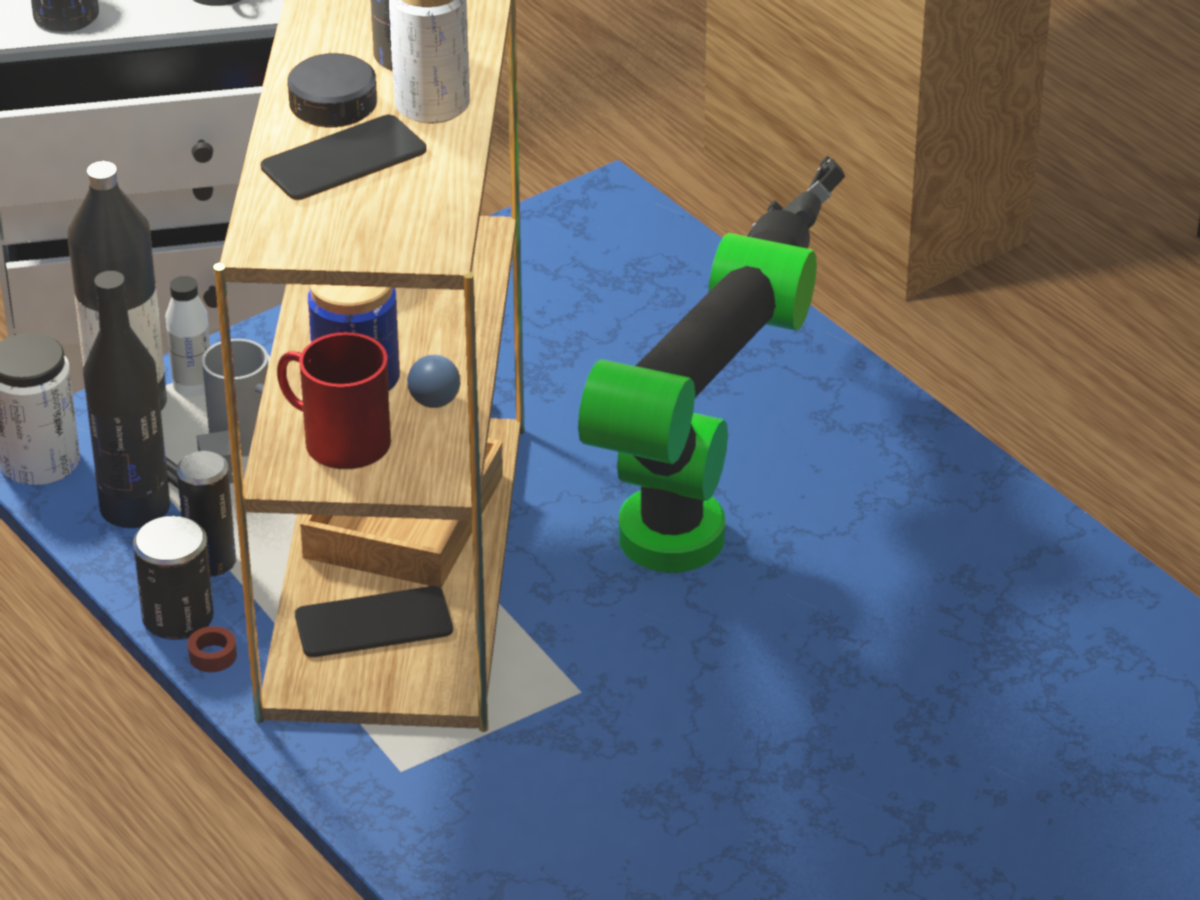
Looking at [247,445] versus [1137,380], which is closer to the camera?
[247,445]

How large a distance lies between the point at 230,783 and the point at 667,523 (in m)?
1.06

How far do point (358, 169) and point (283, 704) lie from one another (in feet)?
1.89

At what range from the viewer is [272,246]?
10.432 feet

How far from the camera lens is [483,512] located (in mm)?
3732

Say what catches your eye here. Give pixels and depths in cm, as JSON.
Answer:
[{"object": "phone", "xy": [373, 621], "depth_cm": 358.6}, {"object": "ball", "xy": [433, 381], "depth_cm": 339.8}]

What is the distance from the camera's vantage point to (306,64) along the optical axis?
10.985ft

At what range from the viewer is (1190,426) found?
5.06 meters

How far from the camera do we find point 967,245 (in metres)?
5.32

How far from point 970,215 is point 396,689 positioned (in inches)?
79.08

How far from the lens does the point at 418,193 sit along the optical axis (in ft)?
10.64

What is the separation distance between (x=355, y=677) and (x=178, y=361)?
529 mm

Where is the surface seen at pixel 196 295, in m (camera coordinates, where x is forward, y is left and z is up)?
(3.847, 0.442, 0.169)

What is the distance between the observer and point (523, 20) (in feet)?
19.39

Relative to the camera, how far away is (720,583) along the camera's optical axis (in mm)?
3669

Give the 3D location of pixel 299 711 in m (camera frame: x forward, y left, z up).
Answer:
(3.500, 0.299, -0.260)

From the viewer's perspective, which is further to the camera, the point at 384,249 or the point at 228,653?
the point at 228,653

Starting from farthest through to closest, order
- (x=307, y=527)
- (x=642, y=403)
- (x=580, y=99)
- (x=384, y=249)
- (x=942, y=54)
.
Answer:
(x=580, y=99), (x=942, y=54), (x=307, y=527), (x=642, y=403), (x=384, y=249)
